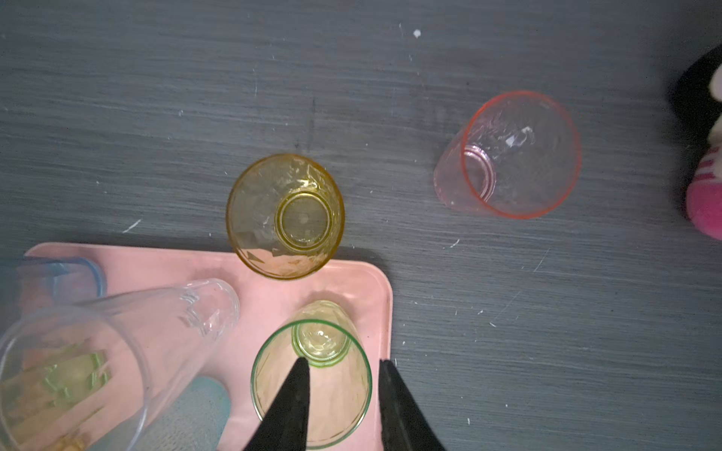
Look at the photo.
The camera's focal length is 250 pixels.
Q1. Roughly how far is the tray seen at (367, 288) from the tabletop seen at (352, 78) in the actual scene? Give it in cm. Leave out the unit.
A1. 20.8

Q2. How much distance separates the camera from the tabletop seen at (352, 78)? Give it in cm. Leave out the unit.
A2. 26.6

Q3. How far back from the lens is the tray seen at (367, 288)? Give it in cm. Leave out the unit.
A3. 26.4

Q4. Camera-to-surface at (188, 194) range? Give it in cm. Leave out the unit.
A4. 26.7

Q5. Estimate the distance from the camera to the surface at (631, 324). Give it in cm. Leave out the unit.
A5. 26.5

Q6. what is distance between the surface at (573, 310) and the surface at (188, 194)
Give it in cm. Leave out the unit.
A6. 42.3

